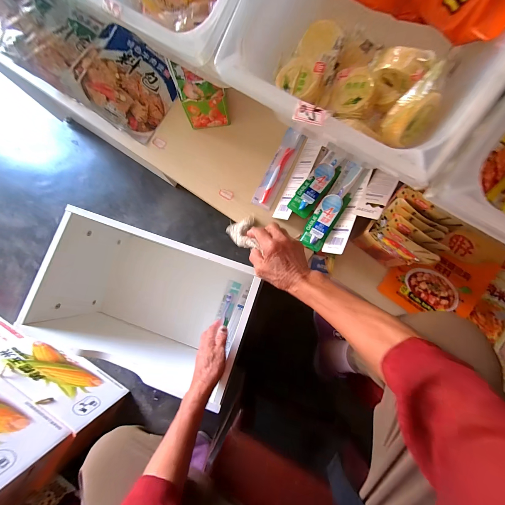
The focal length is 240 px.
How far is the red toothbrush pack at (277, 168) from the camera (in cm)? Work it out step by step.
Edge pixels: (297, 131), (259, 206)
Physical size ≈ 16.5 cm
Size in the image = √((297 - 259)² + (206 - 131)²) = 84 px
Distance = focal length × physical size / size in the image = 240 × 16.5 / 84 = 47.1 cm
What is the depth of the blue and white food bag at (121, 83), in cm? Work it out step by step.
Edge pixels: (83, 51), (167, 112)
Physical size ≈ 21.3 cm
Size in the image = √((167 - 83)² + (112 - 51)²) = 104 px
Distance = focal length × physical size / size in the image = 240 × 21.3 / 104 = 49.2 cm
